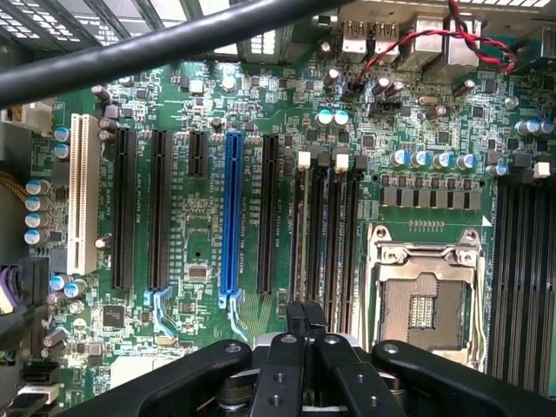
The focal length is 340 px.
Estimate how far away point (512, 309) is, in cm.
20.8
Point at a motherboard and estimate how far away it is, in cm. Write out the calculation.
Pixel: (209, 195)
Opposite edges: (26, 240), (497, 200)
Apparent size = √((497 − 26)² + (240 − 200)²) = 473 px
Physical size ≈ 27.5 cm
Distance = focal length × physical size / apparent size = 340 × 27.5 / 473 = 19.8 cm
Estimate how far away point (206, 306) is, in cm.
20.1
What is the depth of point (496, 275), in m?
0.21
